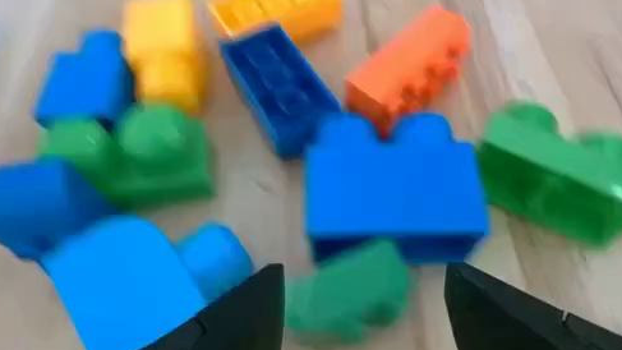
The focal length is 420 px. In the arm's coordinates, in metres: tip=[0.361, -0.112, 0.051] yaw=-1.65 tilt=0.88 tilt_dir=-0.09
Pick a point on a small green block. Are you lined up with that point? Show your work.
Small green block: at (346, 298)
Going straight down, the gripper lands at: (353, 312)
Offset right in the picture ≈ -0.001 m
Offset up in the picture ≈ 0.005 m
Picture right, in the arm's axes = (cos(yaw), sin(yaw)) = (cos(-1.65), sin(-1.65)) = (-0.079, -0.997)
Picture up, in the arm's axes = (-sin(yaw), cos(yaw)) = (0.997, -0.079)
Move = offset right × picture right + offset up × picture up = -0.001 × (-0.079, -0.997) + 0.005 × (0.997, -0.079) = (0.005, 0.001) m
Target = tip + move = (0.361, -0.112) + (0.005, 0.001) = (0.366, -0.111) m
Length of the move = √(0.005² + 0.001²) = 0.005 m
Lined up (within 0.02 m)? 0.005 < 0.02, so yes
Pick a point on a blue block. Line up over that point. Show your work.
Blue block: at (395, 189)
Going straight down, the gripper lands at: (353, 312)
Offset right in the picture ≈ 0.017 m
Offset up in the picture ≈ 0.046 m
Picture right, in the arm's axes = (cos(yaw), sin(yaw)) = (cos(-1.65), sin(-1.65)) = (-0.079, -0.997)
Picture up, in the arm's axes = (-sin(yaw), cos(yaw)) = (0.997, -0.079)
Move = offset right × picture right + offset up × picture up = 0.017 × (-0.079, -0.997) + 0.046 × (0.997, -0.079) = (0.045, -0.021) m
Target = tip + move = (0.361, -0.112) + (0.045, -0.021) = (0.406, -0.133) m
Length of the move = √(0.045² + (-0.021)²) = 0.050 m
Already lined up (within 0.02 m)? 0.050 ≥ 0.02, so no
